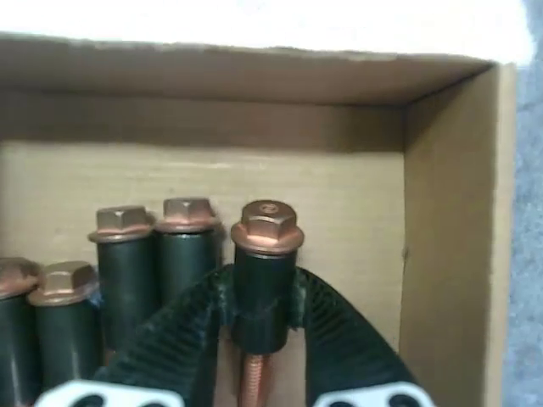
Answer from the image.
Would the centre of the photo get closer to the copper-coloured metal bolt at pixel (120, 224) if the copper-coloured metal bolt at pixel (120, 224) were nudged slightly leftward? no
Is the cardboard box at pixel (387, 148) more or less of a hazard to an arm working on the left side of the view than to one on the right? less
